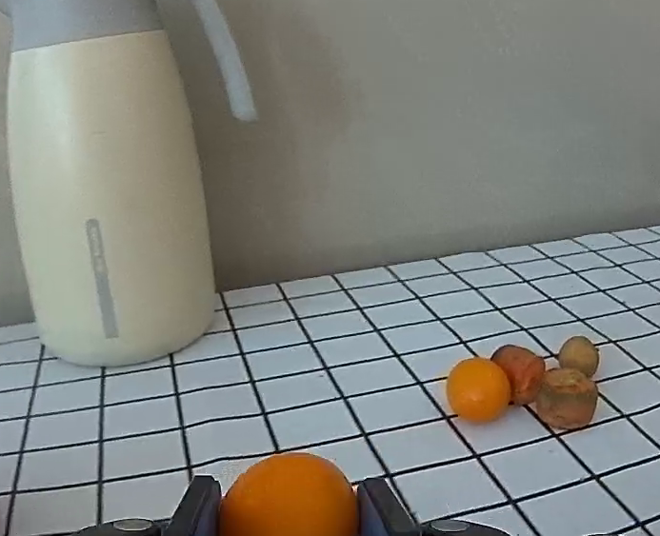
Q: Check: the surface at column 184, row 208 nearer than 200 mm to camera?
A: No.
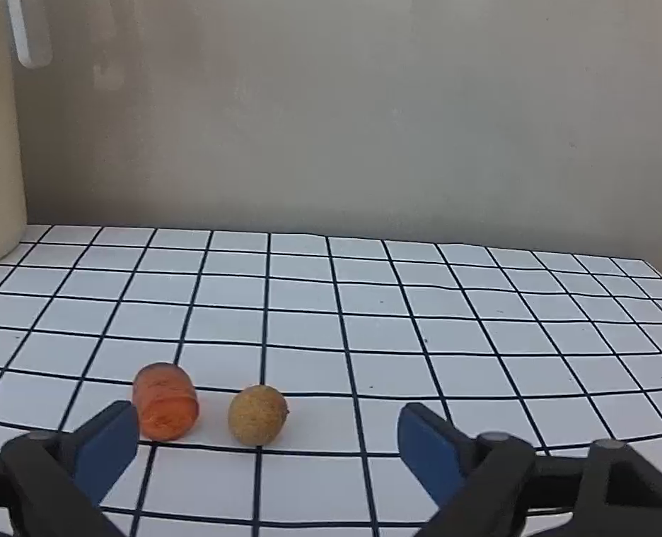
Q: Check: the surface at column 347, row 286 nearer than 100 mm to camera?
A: No.
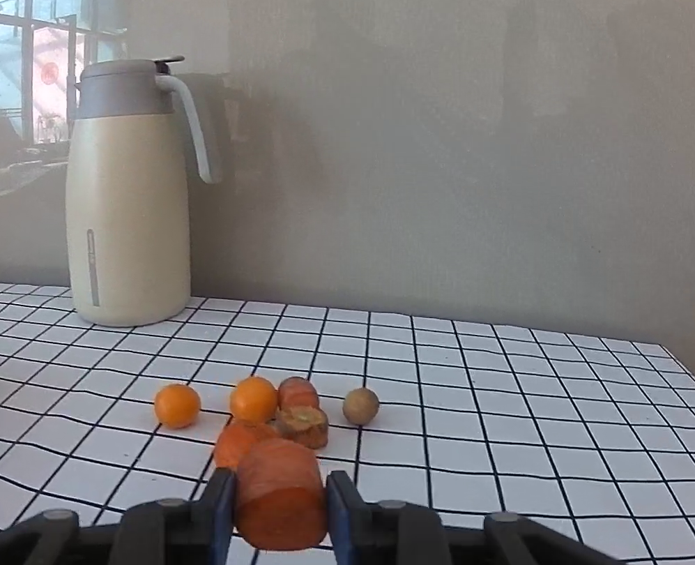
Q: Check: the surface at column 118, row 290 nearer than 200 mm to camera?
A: No.
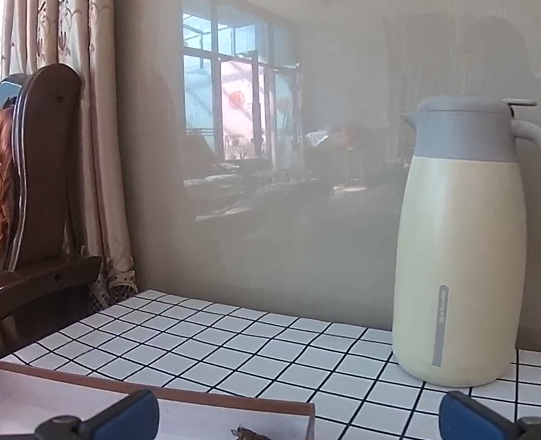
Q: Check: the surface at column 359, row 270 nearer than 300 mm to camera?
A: No.
